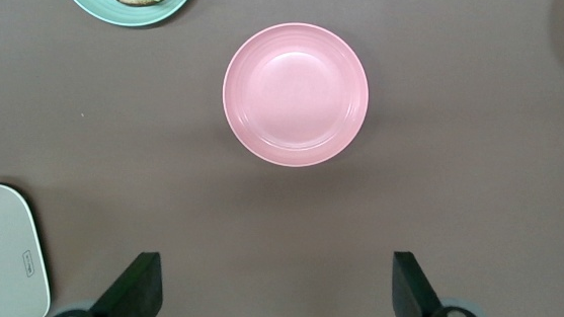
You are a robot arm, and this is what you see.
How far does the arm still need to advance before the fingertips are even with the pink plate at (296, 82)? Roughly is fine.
Around 40 cm forward.

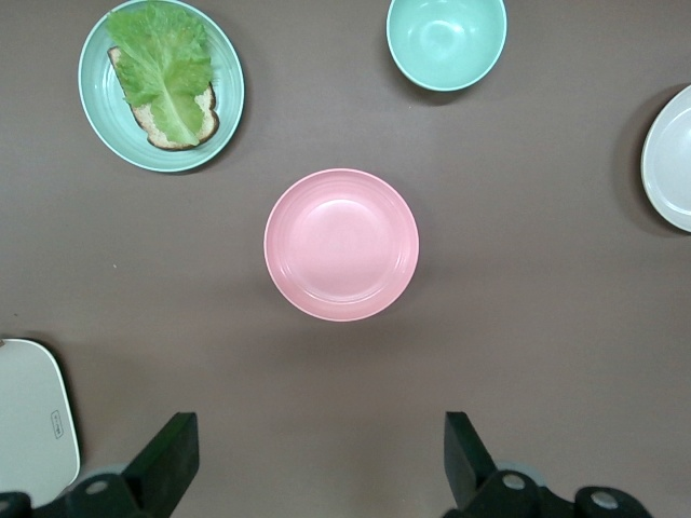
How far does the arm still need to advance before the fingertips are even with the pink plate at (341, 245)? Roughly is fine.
Around 40 cm forward.

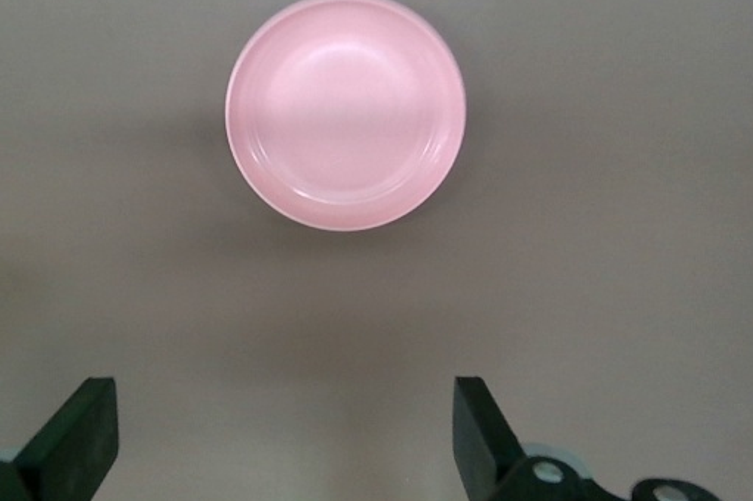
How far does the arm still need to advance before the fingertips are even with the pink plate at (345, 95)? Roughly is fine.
Around 34 cm forward.

